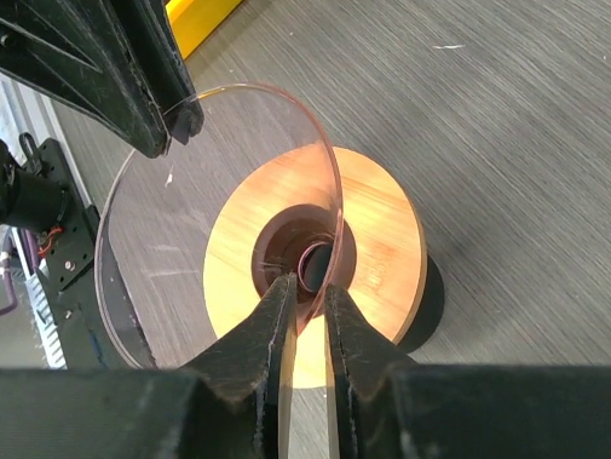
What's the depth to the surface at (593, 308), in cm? 29.2 centimetres.
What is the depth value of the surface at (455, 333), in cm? 32.7 centimetres.
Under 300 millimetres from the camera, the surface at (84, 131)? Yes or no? No.
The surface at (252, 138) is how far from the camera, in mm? 231 millimetres.
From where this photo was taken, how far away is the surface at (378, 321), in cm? 20.8 centimetres.
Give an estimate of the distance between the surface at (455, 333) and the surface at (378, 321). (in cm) 14.4 centimetres.
